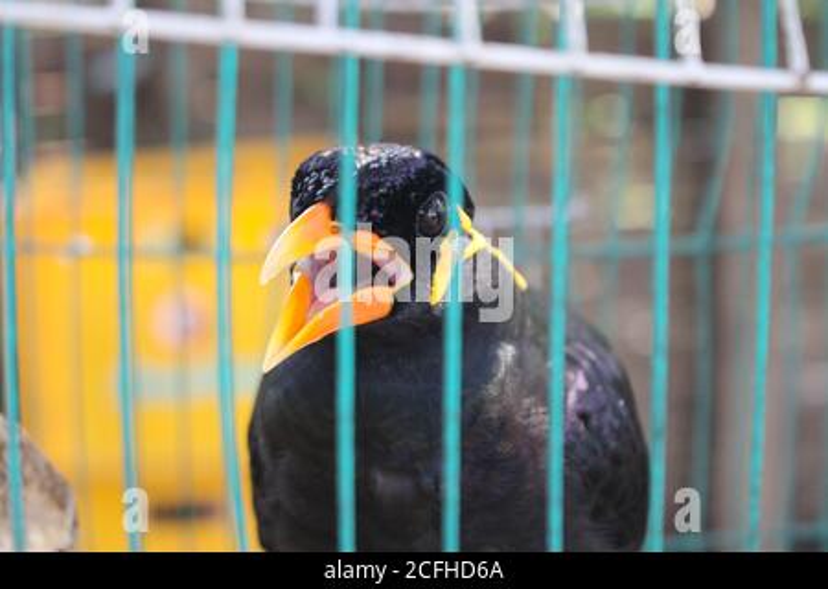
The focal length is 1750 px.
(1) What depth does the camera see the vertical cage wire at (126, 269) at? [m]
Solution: 0.376 m
